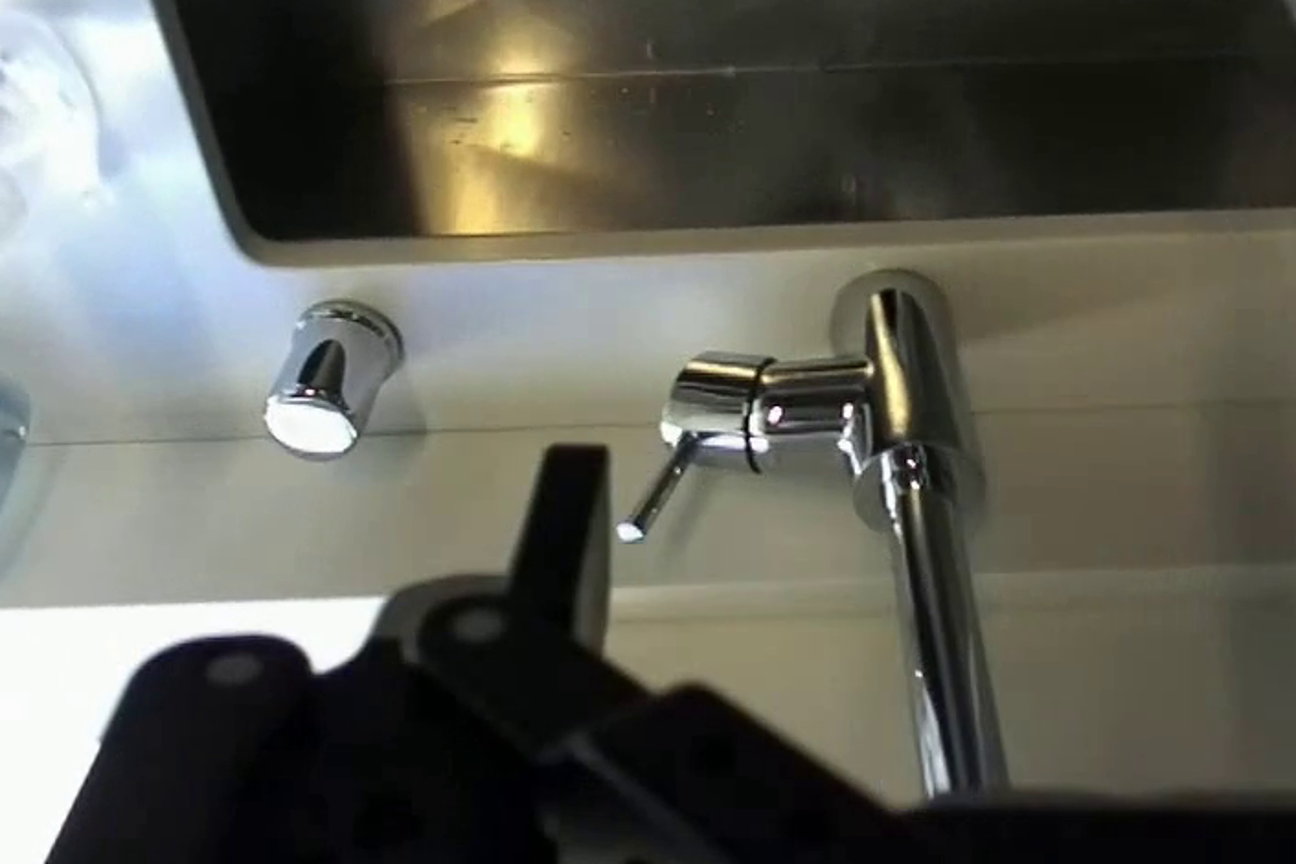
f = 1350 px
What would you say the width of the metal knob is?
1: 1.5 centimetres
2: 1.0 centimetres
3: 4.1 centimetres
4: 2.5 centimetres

3: 4.1 centimetres

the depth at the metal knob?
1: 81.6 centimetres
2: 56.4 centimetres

2: 56.4 centimetres

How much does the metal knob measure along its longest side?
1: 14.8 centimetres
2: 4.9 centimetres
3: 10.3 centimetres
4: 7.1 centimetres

4: 7.1 centimetres

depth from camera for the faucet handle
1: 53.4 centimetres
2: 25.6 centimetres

1: 53.4 centimetres

